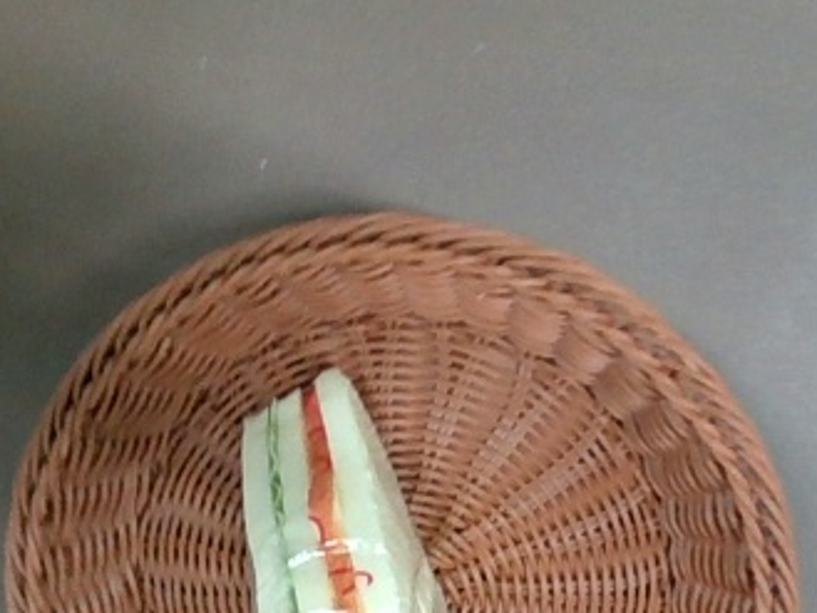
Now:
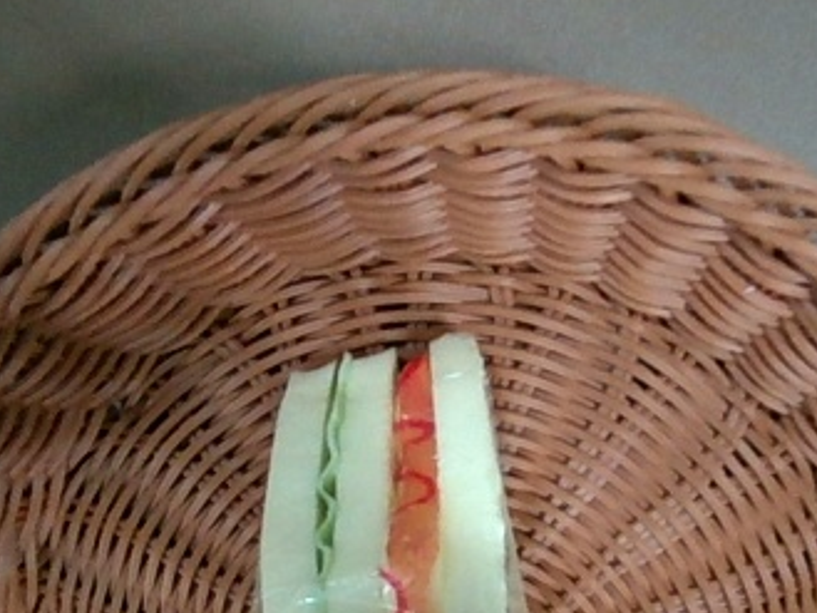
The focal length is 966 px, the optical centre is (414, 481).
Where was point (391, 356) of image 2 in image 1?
[298, 392]
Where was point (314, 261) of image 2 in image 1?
[241, 349]
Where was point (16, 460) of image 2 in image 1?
[103, 514]
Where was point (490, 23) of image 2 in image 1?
[307, 176]
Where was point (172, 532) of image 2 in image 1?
[208, 534]
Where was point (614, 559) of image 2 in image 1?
[476, 478]
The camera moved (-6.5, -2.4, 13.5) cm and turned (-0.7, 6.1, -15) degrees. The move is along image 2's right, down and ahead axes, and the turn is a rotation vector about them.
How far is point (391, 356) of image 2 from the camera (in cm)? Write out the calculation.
Same point in image 1: (298, 392)
Lens distortion: small
Without the rotation = (298, 392) rotated by (0.7, -6.1, 15) degrees = (222, 337)
Shift in x = 222 - 391 = -169 px
Pixels from centre = 222 - 414 = -192 px
Depth = (focal length · move right - pixels from centre · move ahead) / shift = (966 · (-6.5) - (-192) · 13.5) / (-169) = (-6279 - (-2592)) / (-169) = -3687 / (-169) = 21.8 cm
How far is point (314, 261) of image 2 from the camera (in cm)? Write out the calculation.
Same point in image 1: (241, 349)
Lens distortion: small
Without the rotation = (241, 349) rotated by (0.7, -6.1, 15) degrees = (176, 279)
Shift in x = 176 - 314 = -138 px
Pixels from centre = 176 - 414 = -238 px
Depth = (focal length · move right - pixels from centre · move ahead) / shift = (966 · (-6.5) - (-238) · 13.5) / (-138) = (-6279 - (-3213)) / (-138) = -3066 / (-138) = 22.2 cm
